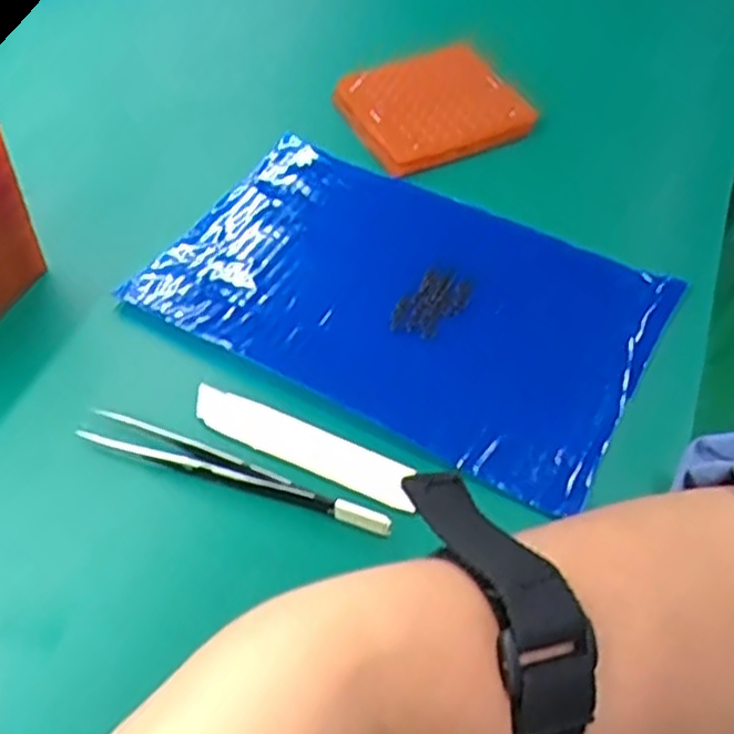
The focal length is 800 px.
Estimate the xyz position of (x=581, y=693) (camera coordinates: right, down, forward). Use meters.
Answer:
(0.053, 0.080, 0.196)

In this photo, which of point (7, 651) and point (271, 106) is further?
point (271, 106)

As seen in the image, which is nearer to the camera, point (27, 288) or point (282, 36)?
point (27, 288)

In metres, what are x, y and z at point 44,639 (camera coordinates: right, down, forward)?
(-0.110, 0.093, 0.271)

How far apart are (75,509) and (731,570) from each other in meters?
0.226

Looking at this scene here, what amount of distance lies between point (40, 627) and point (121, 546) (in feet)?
0.125

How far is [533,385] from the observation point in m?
0.344

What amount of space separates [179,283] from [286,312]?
5.6 cm

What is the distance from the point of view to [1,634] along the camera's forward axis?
10.68 inches

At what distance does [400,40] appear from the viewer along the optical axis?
539 millimetres

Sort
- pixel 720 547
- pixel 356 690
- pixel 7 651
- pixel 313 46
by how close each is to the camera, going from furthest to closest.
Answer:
pixel 313 46, pixel 7 651, pixel 720 547, pixel 356 690

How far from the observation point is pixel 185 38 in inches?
27.25

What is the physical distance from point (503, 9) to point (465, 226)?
125 millimetres

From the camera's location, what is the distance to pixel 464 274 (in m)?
0.378

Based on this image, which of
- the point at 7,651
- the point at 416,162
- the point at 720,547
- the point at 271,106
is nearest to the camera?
the point at 720,547

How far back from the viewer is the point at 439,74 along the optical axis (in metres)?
0.464

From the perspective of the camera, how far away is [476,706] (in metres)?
0.186

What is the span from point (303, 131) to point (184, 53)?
0.132m

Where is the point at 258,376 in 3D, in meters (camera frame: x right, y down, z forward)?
(-0.046, 0.004, 0.339)

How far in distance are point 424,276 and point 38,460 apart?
0.187m

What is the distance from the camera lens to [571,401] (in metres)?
0.337

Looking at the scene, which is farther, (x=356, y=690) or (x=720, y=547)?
(x=720, y=547)

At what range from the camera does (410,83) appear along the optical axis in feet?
1.499
